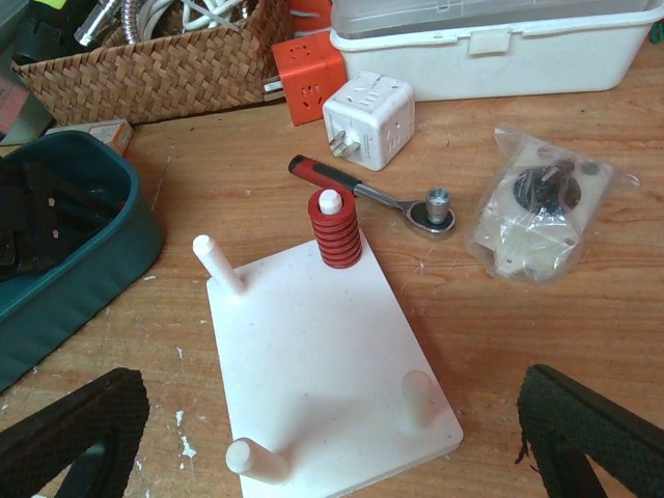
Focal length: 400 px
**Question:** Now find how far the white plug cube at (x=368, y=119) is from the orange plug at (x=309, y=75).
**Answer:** Approx. 94 millimetres.

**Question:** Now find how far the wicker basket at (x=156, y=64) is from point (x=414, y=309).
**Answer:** Approx. 334 millimetres.

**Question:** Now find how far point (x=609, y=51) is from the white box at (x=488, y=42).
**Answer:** Approx. 102 millimetres.

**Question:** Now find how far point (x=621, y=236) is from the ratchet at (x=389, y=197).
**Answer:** Approx. 165 millimetres.

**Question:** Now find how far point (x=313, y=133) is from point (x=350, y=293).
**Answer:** Approx. 193 millimetres.

